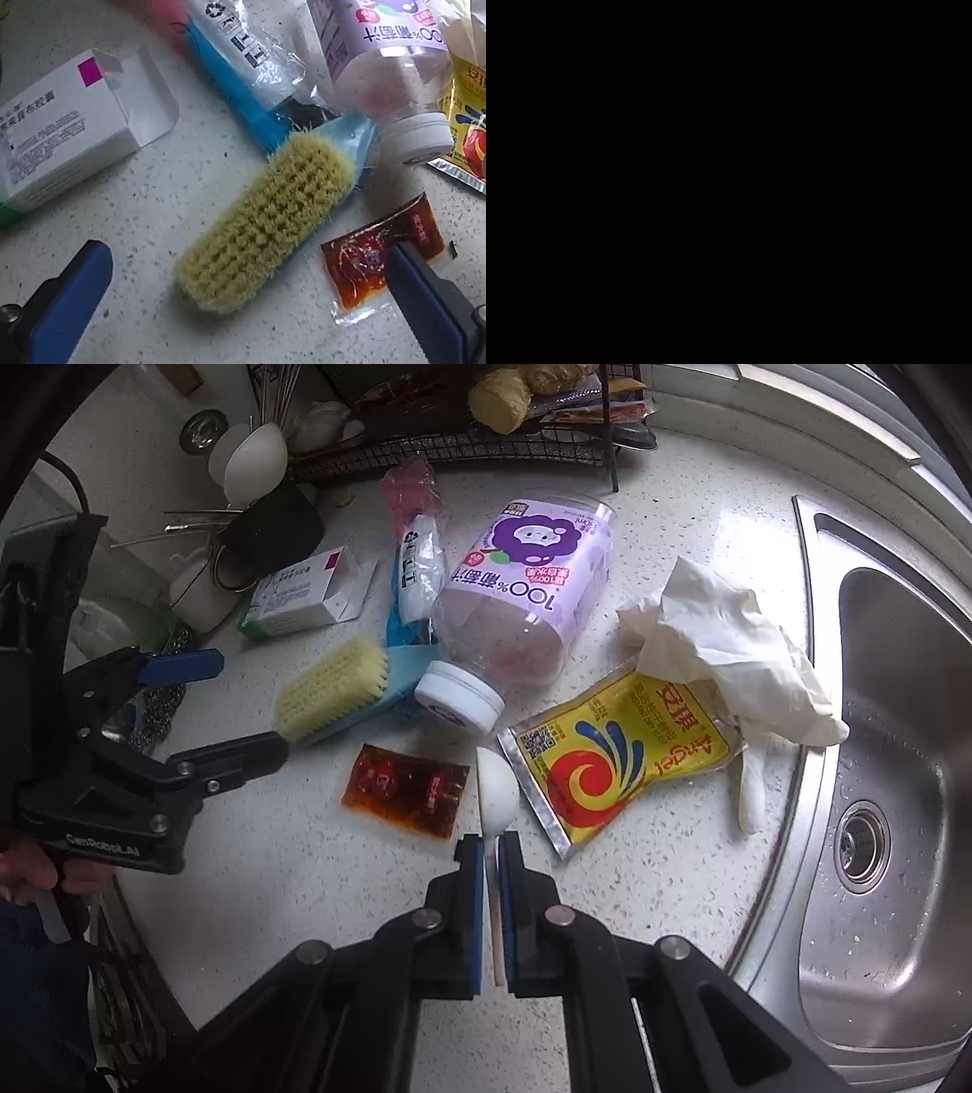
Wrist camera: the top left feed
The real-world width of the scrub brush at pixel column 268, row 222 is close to 1.2 in.
